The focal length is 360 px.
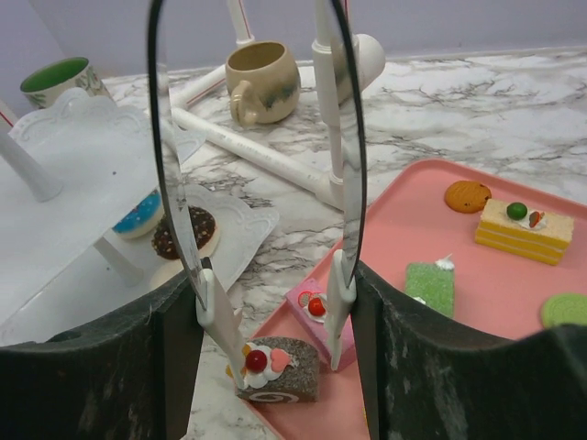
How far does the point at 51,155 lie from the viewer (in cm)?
30.8

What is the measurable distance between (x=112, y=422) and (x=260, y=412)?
0.222 m

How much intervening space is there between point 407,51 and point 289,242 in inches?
16.29

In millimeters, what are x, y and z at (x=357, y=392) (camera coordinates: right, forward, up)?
(44, 260, -124)

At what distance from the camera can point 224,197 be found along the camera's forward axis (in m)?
0.429

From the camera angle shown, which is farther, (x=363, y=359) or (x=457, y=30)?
(x=457, y=30)

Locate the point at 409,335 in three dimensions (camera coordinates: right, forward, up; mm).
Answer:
(24, 75, -24)

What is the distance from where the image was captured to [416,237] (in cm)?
33.8

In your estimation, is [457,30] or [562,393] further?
[457,30]

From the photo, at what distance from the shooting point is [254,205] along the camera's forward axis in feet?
1.368

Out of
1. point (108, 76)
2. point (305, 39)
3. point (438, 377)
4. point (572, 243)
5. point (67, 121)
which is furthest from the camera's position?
point (108, 76)

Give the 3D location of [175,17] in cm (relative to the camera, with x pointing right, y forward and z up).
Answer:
(-22.1, 65.0, 37.4)

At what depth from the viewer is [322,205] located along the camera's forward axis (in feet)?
1.289

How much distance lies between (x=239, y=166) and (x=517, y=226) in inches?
12.61

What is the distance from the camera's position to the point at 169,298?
0.100 metres

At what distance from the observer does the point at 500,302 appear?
11.09 inches

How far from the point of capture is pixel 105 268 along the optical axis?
396 millimetres

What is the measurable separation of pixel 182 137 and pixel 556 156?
375mm

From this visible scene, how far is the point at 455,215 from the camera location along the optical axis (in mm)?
346

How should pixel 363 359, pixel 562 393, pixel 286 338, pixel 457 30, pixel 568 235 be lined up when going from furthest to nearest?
pixel 457 30 > pixel 568 235 > pixel 286 338 > pixel 363 359 > pixel 562 393

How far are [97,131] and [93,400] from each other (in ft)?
1.037

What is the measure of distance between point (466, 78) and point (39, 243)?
1.758ft

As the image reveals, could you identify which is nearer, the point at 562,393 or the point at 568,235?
the point at 562,393
